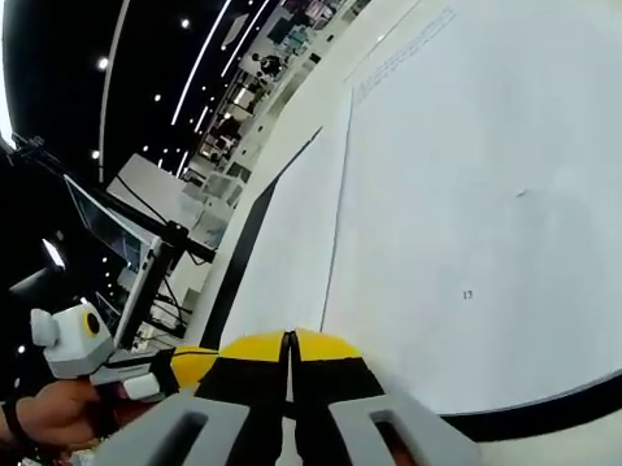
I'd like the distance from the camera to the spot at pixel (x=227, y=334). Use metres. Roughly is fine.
About 0.25 metres

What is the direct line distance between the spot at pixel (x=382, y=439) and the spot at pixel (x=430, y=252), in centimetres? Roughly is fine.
About 6 centimetres

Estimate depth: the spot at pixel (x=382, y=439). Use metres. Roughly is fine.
About 0.05 metres

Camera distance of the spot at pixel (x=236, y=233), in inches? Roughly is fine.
About 20 inches

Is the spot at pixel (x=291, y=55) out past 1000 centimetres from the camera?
Nope

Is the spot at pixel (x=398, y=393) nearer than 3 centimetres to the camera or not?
Nope

